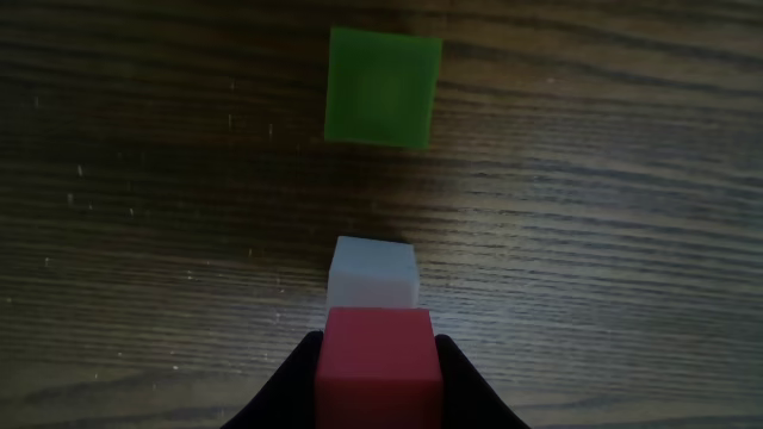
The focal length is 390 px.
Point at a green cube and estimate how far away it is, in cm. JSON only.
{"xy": [382, 87], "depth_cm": 9.2}
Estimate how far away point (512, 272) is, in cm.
13.7
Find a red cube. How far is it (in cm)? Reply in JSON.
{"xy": [376, 372], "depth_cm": 7.7}
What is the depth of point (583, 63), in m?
0.115
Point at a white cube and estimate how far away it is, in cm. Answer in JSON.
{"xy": [372, 274], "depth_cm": 11.0}
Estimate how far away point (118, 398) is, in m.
0.156
